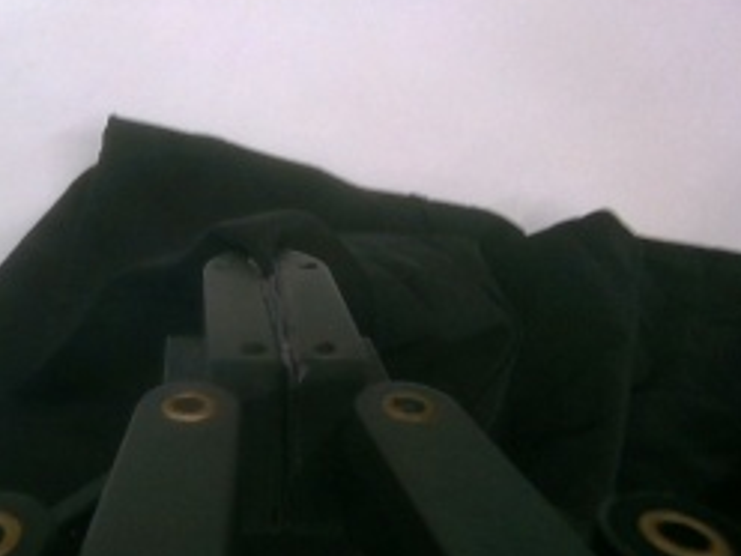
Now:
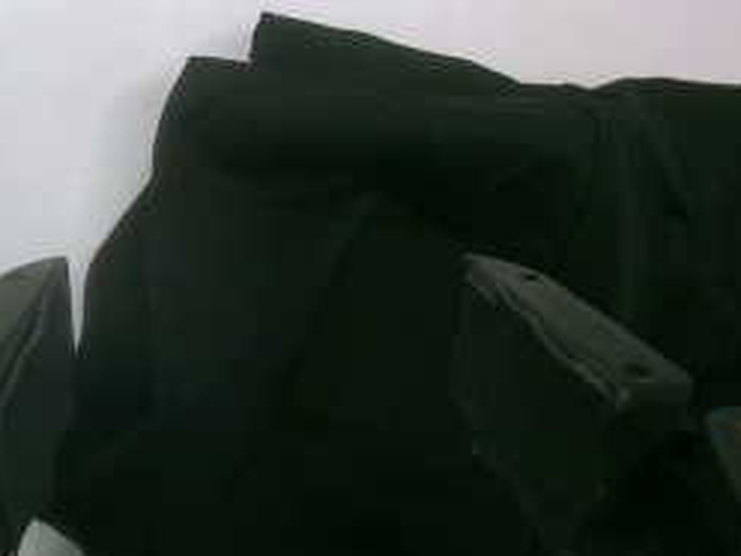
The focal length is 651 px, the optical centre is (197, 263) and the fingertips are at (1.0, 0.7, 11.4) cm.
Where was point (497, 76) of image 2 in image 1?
[340, 183]
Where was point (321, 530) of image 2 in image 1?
out of view
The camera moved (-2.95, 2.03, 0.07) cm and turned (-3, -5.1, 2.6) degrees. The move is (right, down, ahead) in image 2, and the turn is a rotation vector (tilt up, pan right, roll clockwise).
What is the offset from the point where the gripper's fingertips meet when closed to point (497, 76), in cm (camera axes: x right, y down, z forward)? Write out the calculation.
Same point in image 1: (340, 183)
Lens distortion: small
Corrected for the turn = (340, 183) rotated by (3, 5.1, -2.6) degrees = (399, 138)
Disparity in x = 399 - 497 = -98 px
Pixels from centre = 399 - 197 = 202 px
Depth = (focal length * move right - pixels from centre * move ahead) / disparity = (651 * (-2.95) - 202 * 0.07) / (-98) = (-1920.45 - 14.14) / (-98) = -1934.59 / (-98) = 19.7 cm
Right of the camera = (x - centre x) * depth / focal length = (497 - 197) * 19.7 / 651 = 9.1 cm
Down from the camera = (y - centre y) * depth / focal length = (76 - 263) * 19.7 / 651 = -5.7 cm
Offset = (right, down, depth) - fingertips = (9.1, -5.7, 19.7) - (1.0, 0.7, 11.4) = (8.1, -6.4, 8.3) cm
Between the fingers? no
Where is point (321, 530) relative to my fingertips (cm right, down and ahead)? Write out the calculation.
Same point in image 1: out of view, so can't triangulate
Depth: about 13.0 cm
Right of the camera = (x - centre x) * depth / focal length = (321 - 197) * 13.0 / 651 = 2.5 cm
Down from the camera = (y - centre y) * depth / focal length = (530 - 263) * 13.0 / 651 = 5.3 cm
Offset = (right, down, depth) - fingertips = (2.5, 5.3, 13.0) - (1.0, 0.7, 11.4) = (1.5, 4.6, 1.6) cm
Between the fingers? no
